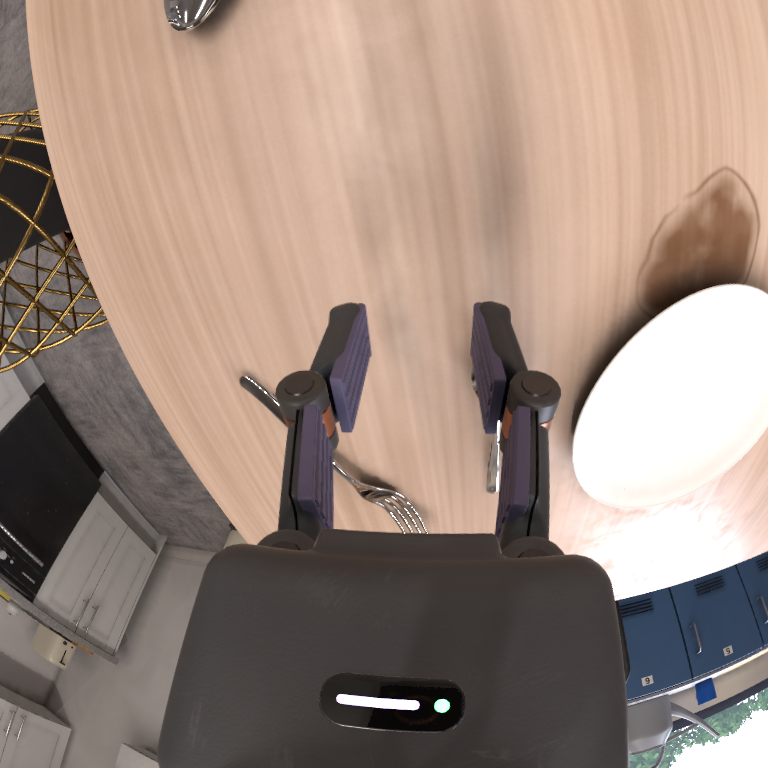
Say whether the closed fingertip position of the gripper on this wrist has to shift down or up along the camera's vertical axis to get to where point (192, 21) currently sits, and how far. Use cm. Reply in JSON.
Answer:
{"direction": "up", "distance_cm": 16.6}

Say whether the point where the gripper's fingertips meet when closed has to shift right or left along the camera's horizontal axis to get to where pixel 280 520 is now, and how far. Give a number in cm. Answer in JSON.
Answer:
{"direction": "left", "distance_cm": 3.7}

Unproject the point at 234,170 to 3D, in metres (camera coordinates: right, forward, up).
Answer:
(-0.077, 0.163, 0.110)

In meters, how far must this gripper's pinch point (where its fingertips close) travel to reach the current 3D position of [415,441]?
0.134

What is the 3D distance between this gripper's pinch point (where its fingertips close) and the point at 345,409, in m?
0.037

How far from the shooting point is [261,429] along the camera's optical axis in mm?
266

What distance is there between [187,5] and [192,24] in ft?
0.053

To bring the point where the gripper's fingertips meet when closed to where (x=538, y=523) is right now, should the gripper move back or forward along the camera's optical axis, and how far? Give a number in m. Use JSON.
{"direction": "back", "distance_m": 0.059}

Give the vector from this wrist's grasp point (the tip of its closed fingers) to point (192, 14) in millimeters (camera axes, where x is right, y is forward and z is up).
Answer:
(-108, -30, 171)

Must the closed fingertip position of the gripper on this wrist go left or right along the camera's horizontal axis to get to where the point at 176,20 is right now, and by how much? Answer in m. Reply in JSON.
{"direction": "left", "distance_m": 0.115}

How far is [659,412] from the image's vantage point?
21.7 cm

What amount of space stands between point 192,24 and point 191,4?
0.053 ft

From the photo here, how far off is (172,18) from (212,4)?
21mm

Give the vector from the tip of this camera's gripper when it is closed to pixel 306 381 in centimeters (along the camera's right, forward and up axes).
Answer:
(-3.5, -2.9, -1.1)

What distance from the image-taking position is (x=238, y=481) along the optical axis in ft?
1.010

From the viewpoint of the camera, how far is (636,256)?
0.167 metres

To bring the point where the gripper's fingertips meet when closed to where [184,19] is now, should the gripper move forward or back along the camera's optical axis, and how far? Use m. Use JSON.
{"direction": "back", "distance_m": 0.030}

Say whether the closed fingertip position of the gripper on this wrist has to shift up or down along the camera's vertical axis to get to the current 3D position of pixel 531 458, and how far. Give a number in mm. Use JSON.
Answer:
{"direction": "down", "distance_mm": 29}

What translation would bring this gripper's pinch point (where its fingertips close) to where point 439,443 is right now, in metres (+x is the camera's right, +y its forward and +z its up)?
(0.025, 0.122, -0.053)

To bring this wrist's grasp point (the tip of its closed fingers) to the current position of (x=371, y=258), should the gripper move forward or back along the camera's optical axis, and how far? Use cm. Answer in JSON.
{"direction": "forward", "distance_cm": 5.2}
